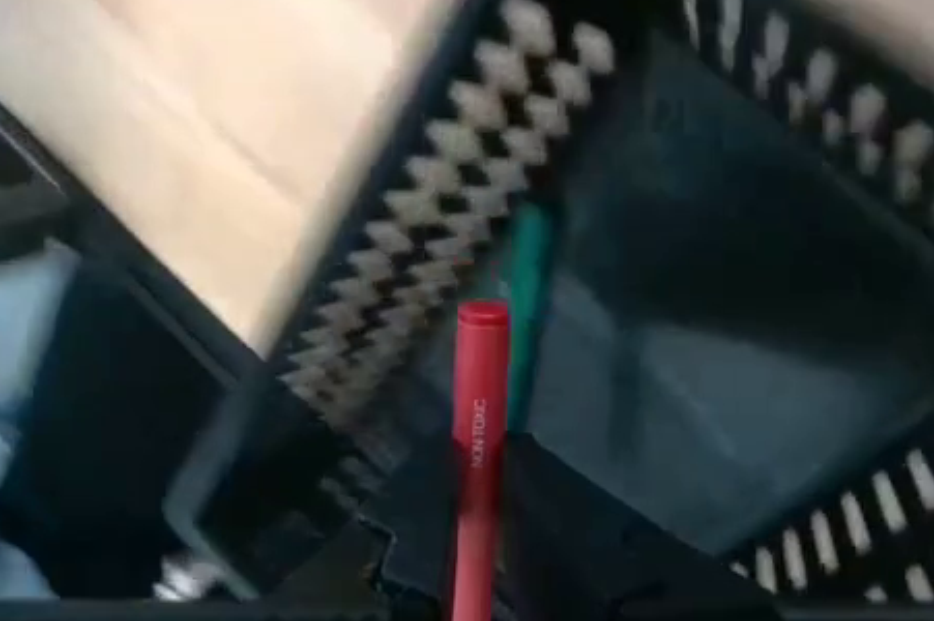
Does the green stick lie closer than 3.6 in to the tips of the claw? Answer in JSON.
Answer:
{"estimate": true}
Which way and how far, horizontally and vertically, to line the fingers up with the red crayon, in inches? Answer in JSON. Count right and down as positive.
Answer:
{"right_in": -0.1, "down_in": -0.4}
